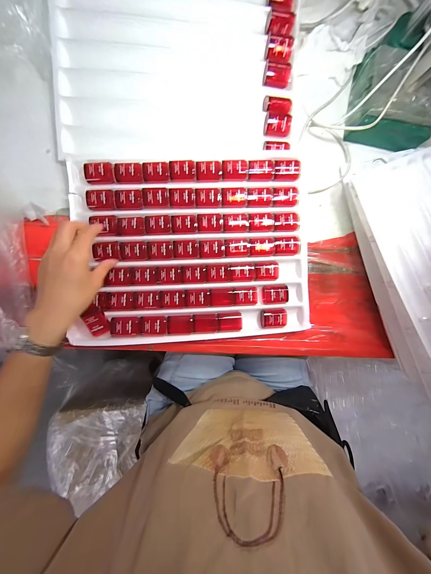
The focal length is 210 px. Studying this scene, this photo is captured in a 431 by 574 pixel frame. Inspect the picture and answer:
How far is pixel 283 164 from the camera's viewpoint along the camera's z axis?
335 mm

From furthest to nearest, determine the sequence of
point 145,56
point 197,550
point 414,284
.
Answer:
point 145,56, point 414,284, point 197,550

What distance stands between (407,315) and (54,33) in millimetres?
677

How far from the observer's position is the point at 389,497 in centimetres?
57.5

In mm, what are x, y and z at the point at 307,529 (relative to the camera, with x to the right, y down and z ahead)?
(74, 196, 169)

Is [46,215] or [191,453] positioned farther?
[46,215]

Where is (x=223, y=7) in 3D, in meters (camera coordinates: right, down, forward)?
(0.014, -0.488, 0.364)

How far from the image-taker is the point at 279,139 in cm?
36.1

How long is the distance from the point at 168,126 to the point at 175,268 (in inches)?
11.07

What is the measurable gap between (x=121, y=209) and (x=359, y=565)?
45.8 cm

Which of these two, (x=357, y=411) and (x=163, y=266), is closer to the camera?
(x=163, y=266)

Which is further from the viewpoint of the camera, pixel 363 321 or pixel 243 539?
pixel 363 321

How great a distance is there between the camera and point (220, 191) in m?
0.342

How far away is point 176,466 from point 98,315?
0.222m

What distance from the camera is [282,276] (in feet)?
1.233

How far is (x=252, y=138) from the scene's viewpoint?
372 millimetres

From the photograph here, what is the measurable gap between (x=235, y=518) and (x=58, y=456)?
2.461ft

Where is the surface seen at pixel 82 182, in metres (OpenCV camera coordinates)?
(-0.222, -0.174, 0.348)

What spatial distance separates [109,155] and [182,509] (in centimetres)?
49.3

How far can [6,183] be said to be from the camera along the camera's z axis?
0.312 m

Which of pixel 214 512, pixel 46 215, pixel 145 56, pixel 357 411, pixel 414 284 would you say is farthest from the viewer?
pixel 357 411

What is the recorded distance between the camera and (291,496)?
0.639 ft

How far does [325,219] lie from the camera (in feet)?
1.241
